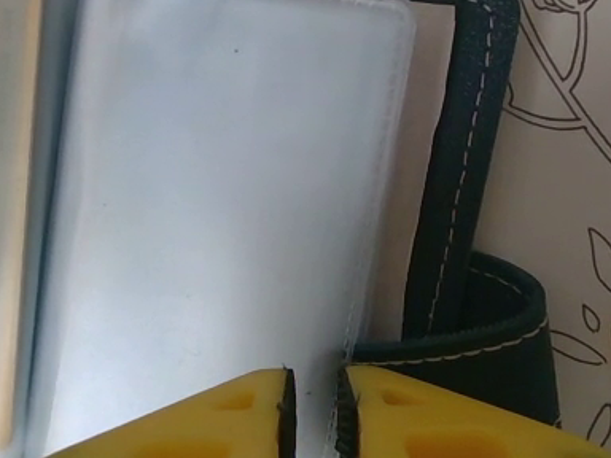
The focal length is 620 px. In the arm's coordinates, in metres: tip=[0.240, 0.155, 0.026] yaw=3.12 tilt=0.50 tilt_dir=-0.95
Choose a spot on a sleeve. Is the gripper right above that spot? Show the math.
Sleeve: at (226, 177)
Where the gripper would land: (330, 377)
Offset right in the image ≈ -0.017 m
Offset up in the image ≈ 0.033 m
Image right, in the arm's axes = (cos(yaw), sin(yaw)) = (cos(3.12), sin(3.12)) = (-1.000, 0.022)
Image up, in the arm's axes = (-sin(yaw), cos(yaw)) = (-0.022, -1.000)
Move = offset right × image right + offset up × image up = -0.017 × (-1.000, 0.022) + 0.033 × (-0.022, -1.000) = (0.016, -0.033) m
Target = tip + move = (0.240, 0.155) + (0.016, -0.033) = (0.256, 0.122) m
Length of the move = √(0.016² + (-0.033)²) = 0.037 m
Lined up (within 0.02 m)? 0.037 ≥ 0.02, so no
